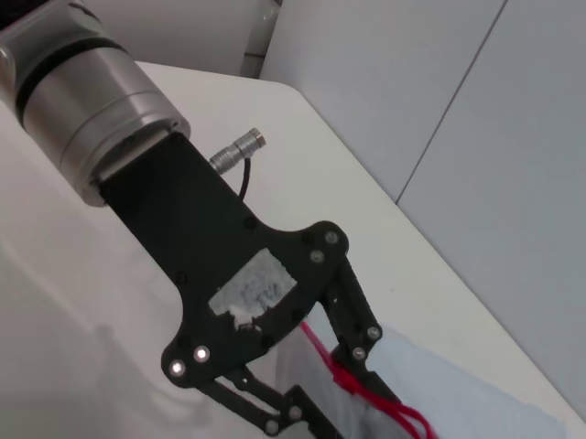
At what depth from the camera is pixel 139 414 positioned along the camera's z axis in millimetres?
312

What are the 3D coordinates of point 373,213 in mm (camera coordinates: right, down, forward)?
(77, -8, 573)

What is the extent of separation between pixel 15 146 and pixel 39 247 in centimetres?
12.4

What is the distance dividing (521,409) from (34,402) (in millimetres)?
333

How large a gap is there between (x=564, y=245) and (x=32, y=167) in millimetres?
426

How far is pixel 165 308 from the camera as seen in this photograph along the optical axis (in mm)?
378

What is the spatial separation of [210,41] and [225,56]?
0.132ft

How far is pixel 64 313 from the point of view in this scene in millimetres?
348

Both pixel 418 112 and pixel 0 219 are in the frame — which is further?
pixel 418 112

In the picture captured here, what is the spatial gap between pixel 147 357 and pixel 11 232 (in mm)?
136

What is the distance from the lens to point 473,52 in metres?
0.500

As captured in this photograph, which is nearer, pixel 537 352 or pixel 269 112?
pixel 537 352

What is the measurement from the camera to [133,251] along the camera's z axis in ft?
1.346

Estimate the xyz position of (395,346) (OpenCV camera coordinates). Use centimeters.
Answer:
(7.3, 9.6, 42.6)

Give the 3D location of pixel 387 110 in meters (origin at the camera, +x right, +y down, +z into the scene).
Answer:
(0.097, -0.121, 0.608)

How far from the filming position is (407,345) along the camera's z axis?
431mm

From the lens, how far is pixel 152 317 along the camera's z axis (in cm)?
36.8

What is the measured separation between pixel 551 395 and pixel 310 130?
39.4 centimetres

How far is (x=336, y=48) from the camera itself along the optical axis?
0.686 meters

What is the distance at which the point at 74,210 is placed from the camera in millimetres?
424
